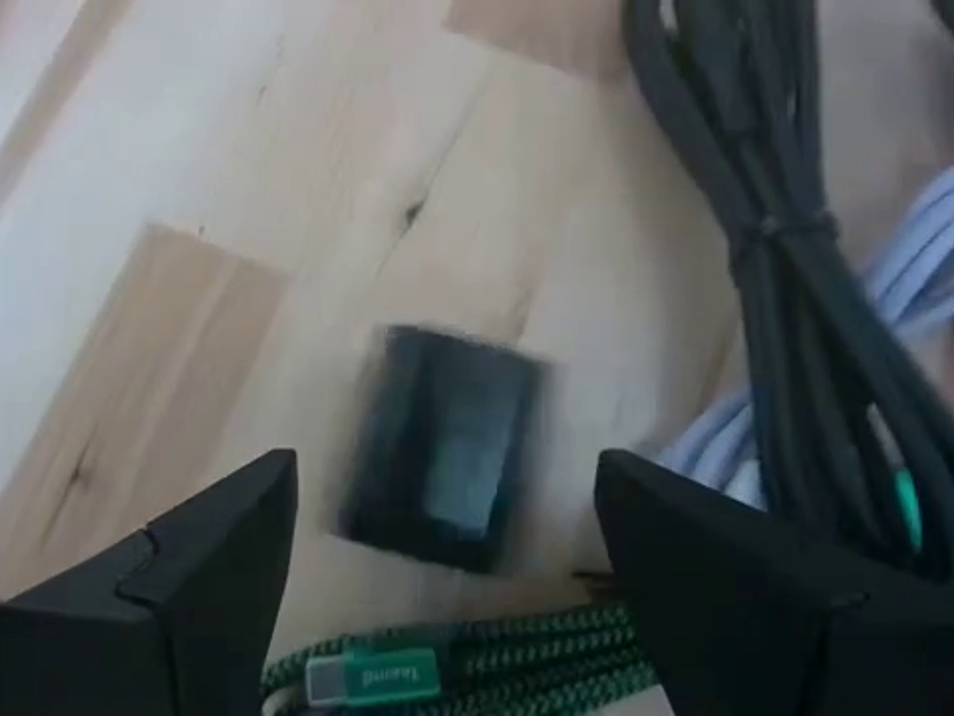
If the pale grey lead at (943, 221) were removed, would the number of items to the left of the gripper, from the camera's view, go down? no
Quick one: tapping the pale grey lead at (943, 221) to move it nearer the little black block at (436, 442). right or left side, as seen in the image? right
